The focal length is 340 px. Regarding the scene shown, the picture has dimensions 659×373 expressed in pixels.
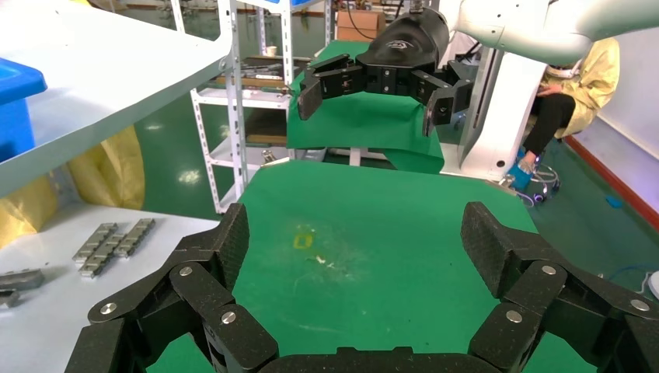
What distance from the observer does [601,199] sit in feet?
7.735

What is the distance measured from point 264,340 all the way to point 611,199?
304.0 cm

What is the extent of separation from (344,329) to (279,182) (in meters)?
0.387

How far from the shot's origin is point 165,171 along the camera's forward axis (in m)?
2.234

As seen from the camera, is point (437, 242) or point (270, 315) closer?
point (270, 315)

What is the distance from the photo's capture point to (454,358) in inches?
2.85

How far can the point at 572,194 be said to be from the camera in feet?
7.839

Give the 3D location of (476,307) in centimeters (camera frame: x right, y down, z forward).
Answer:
(21.8, 17.4, 50.1)

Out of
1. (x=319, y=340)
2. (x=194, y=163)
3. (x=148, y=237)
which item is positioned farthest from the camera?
(x=194, y=163)

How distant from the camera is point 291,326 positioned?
1.498 ft

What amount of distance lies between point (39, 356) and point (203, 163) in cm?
190.6

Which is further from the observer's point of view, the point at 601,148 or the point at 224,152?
the point at 601,148

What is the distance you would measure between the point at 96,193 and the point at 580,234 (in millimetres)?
2446

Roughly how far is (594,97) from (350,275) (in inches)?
91.68

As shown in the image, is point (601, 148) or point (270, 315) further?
point (601, 148)

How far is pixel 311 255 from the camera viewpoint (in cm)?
57.3

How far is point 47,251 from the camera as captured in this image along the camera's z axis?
701 millimetres

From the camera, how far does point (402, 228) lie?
2.101 ft

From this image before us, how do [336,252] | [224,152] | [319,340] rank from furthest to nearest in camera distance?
1. [224,152]
2. [336,252]
3. [319,340]

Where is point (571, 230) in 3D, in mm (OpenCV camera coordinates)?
(1494, 246, 2076)

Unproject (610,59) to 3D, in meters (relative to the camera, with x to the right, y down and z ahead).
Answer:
(1.659, -0.778, 1.985)

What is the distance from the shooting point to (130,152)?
2.626 feet

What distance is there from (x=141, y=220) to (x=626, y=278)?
2282 mm
